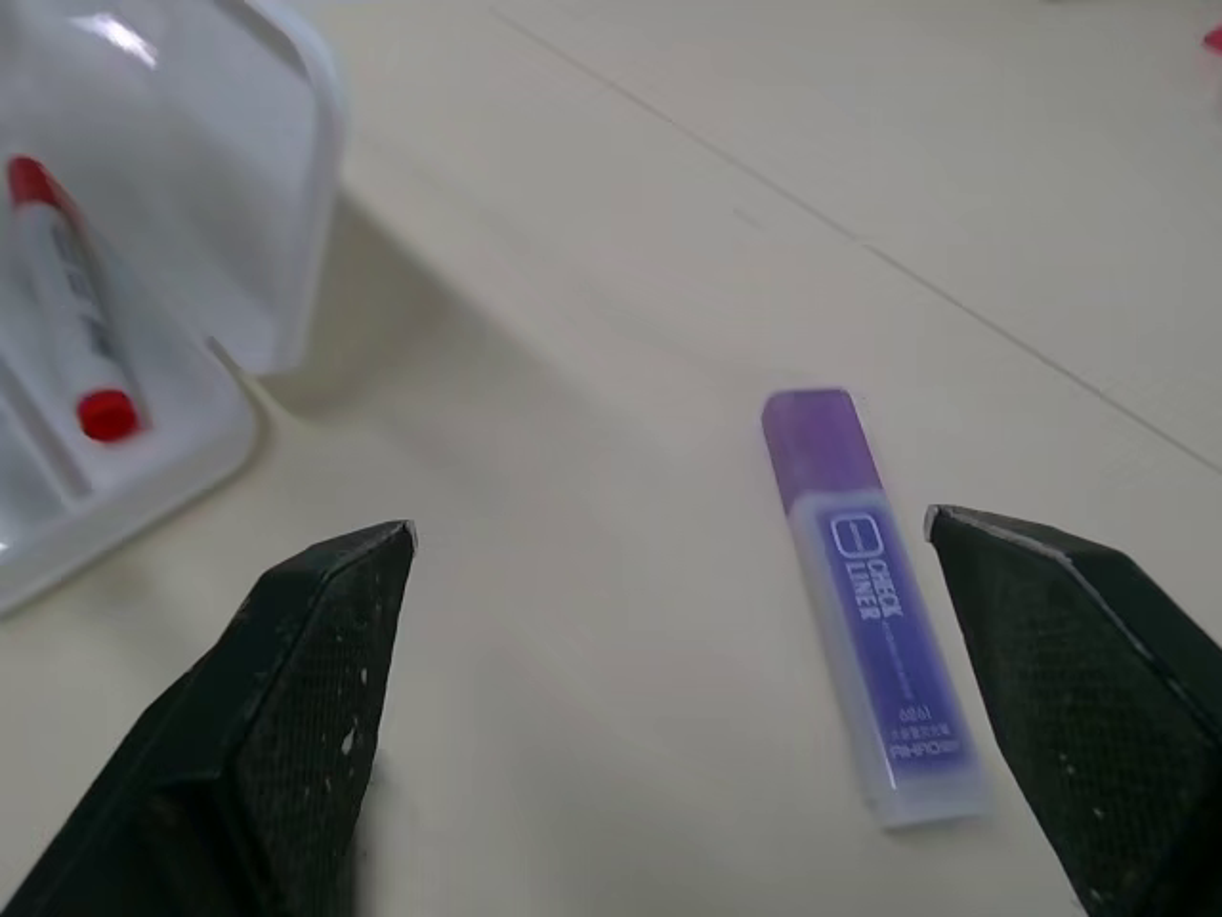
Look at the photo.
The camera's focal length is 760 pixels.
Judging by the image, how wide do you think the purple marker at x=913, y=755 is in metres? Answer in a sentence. A gripper closing on the purple marker at x=913, y=755 needs an opening of about 0.024m.
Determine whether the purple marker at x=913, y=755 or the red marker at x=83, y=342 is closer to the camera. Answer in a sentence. Looking at the purple marker at x=913, y=755 and the red marker at x=83, y=342, the camera sits closer to the purple marker.
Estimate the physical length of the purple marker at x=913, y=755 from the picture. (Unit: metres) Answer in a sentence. Measured end to end, the purple marker at x=913, y=755 is approximately 0.109m.
